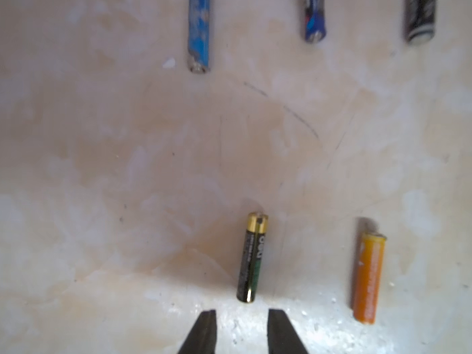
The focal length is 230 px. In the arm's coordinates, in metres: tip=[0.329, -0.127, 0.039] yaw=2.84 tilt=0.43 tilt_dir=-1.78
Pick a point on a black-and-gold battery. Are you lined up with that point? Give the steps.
Black-and-gold battery: at (257, 219)
Spot straight below the gripper: (242, 294)
Error right in the image ≈ 0.008 m
Error up in the image ≈ 0.037 m
Image right, in the arm's axes = (cos(yaw), sin(yaw)) = (cos(2.84), sin(2.84)) = (-0.955, 0.297)
Image up, in the arm's axes = (-sin(yaw), cos(yaw)) = (-0.297, -0.955)
Move = error right × image right + error up × image up = 0.008 × (-0.955, 0.297) + 0.037 × (-0.297, -0.955) = (-0.019, -0.033) m
New position = tip + move = (0.329, -0.127) + (-0.019, -0.033) = (0.310, -0.160) m
Distance to move = √((-0.019)² + (-0.033)²) = 0.038 m
Lined up (within 0.02 m)? 0.038 ≥ 0.02, so no
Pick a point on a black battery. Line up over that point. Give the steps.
Black battery: at (425, 19)
Spot straight below the gripper: (242, 294)
Error right in the image ≈ 0.087 m
Error up in the image ≈ 0.125 m
Image right, in the arm's axes = (cos(yaw), sin(yaw)) = (cos(2.84), sin(2.84)) = (-0.955, 0.297)
Image up, in the arm's axes = (-sin(yaw), cos(yaw)) = (-0.297, -0.955)
Move = error right × image right + error up × image up = 0.087 × (-0.955, 0.297) + 0.125 × (-0.297, -0.955) = (-0.120, -0.094) m
New position = tip + move = (0.329, -0.127) + (-0.120, -0.094) = (0.209, -0.221) m
Distance to move = √((-0.120)² + (-0.094)²) = 0.152 m
Lined up to begin with (within 0.02 m)? 0.152 ≥ 0.02, so no
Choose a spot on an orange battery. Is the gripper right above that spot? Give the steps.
Orange battery: at (372, 240)
Spot straight below the gripper: (242, 294)
Error right in the image ≈ 0.065 m
Error up in the image ≈ 0.027 m
Image right, in the arm's axes = (cos(yaw), sin(yaw)) = (cos(2.84), sin(2.84)) = (-0.955, 0.297)
Image up, in the arm's axes = (-sin(yaw), cos(yaw)) = (-0.297, -0.955)
Move = error right × image right + error up × image up = 0.065 × (-0.955, 0.297) + 0.027 × (-0.297, -0.955) = (-0.070, -0.006) m
New position = tip + move = (0.329, -0.127) + (-0.070, -0.006) = (0.259, -0.133) m
Distance to move = √((-0.070)² + (-0.006)²) = 0.070 m
Lined up (within 0.02 m)? 0.070 ≥ 0.02, so no
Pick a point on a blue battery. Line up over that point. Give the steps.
Blue battery: at (195, 49)
Spot straight below the gripper: (242, 294)
Error right in the image ≈ -0.022 m
Error up in the image ≈ 0.116 m
Image right, in the arm's axes = (cos(yaw), sin(yaw)) = (cos(2.84), sin(2.84)) = (-0.955, 0.297)
Image up, in the arm's axes = (-sin(yaw), cos(yaw)) = (-0.297, -0.955)
Move = error right × image right + error up × image up = -0.022 × (-0.955, 0.297) + 0.116 × (-0.297, -0.955) = (-0.013, -0.117) m
New position = tip + move = (0.329, -0.127) + (-0.013, -0.117) = (0.316, -0.244) m
Distance to move = √((-0.013)² + (-0.117)²) = 0.118 m
Lined up to begin with (within 0.02 m)? 0.118 ≥ 0.02, so no
